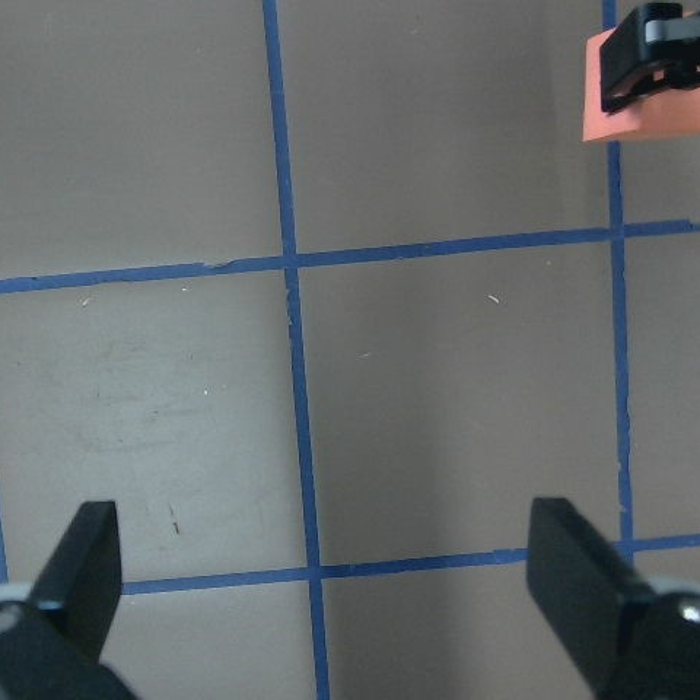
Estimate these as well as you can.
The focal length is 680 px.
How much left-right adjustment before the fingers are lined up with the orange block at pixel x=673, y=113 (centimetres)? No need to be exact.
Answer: right by 18 centimetres
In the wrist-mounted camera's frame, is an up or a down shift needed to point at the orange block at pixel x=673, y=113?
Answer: up
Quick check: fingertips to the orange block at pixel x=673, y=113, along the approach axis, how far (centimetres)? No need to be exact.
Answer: 21 centimetres
